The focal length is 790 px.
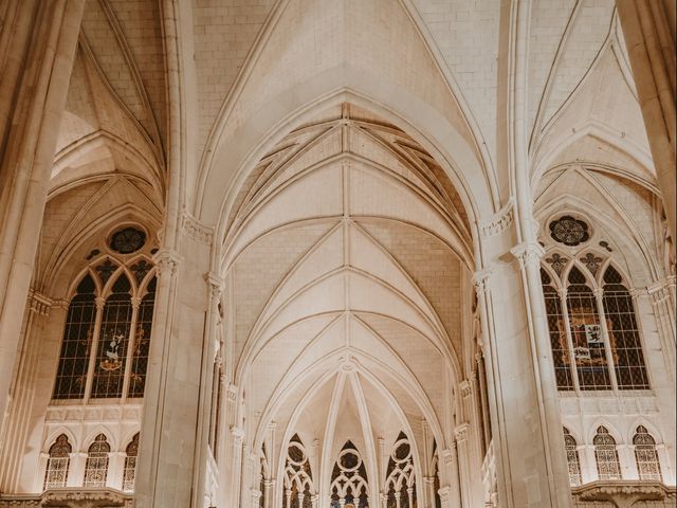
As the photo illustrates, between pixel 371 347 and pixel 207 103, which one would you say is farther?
pixel 371 347

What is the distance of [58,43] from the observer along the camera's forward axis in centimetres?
926

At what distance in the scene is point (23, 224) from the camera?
820 cm

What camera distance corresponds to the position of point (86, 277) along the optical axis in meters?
20.8

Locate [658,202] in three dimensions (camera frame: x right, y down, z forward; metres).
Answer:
(8.12, -1.30, 20.11)

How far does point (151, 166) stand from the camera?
17344 millimetres

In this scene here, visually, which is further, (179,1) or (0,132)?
(179,1)

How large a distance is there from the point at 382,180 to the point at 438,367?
371 inches

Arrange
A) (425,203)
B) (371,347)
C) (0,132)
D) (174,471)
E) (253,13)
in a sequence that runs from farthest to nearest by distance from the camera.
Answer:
(371,347) → (425,203) → (253,13) → (174,471) → (0,132)

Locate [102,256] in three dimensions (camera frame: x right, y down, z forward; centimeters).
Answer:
(-626, 7, 2097)

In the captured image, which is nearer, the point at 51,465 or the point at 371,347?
the point at 51,465

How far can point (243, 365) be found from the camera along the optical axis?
81.0ft

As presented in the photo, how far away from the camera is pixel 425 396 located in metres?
28.3

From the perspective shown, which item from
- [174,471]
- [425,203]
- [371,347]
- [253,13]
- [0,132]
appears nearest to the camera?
[0,132]

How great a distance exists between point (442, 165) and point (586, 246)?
18.9ft

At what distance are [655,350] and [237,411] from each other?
1237 cm

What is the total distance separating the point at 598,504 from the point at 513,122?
27.6ft

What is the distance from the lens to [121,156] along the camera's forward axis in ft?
63.5

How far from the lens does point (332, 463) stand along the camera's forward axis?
32.0 meters

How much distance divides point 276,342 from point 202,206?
1196cm

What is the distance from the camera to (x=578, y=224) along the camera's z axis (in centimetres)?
2116

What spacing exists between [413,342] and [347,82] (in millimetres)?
12190

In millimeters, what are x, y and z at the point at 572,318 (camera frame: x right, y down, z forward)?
(5963, 1629, 20156)
